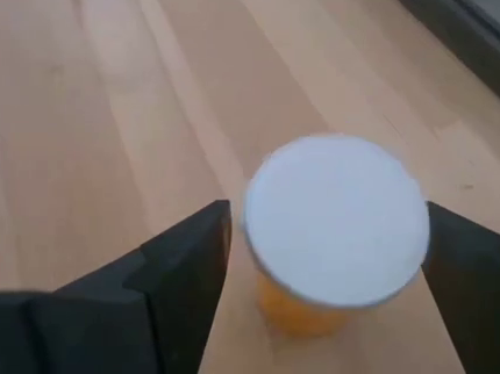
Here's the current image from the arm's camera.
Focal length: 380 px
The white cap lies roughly one centimetre from the fingertips.
